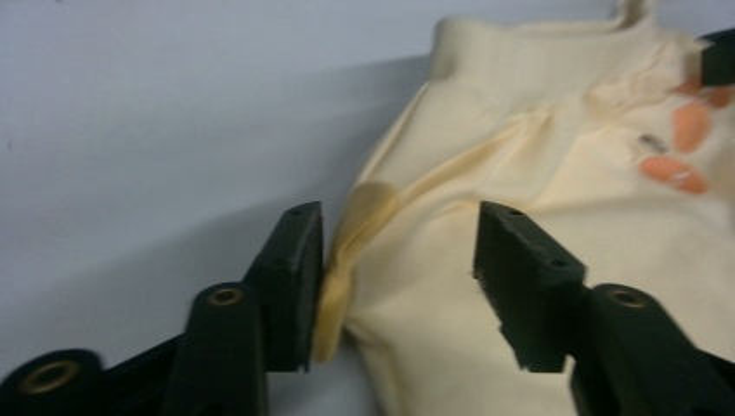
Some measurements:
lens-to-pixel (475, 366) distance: 0.106 m.
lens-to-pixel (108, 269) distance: 0.111 m.
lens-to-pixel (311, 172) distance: 0.145 m.
